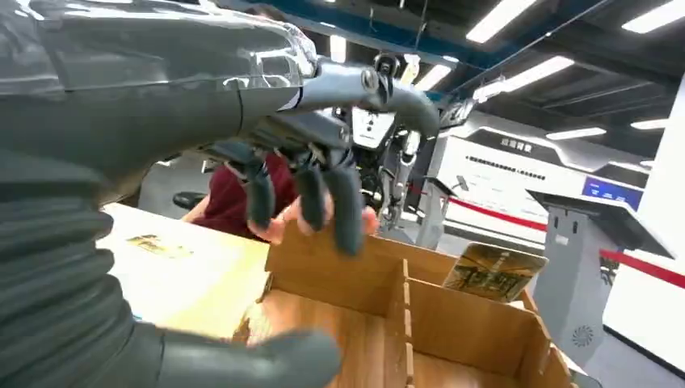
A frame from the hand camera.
the surface at (230, 293) camera depth	0.420m
the surface at (213, 306) depth value	0.375m
depth to the surface at (384, 134)	2.110m
depth to the surface at (223, 306)	0.381m
3D distance between the surface at (213, 306) and the surface at (384, 134)	1.844m
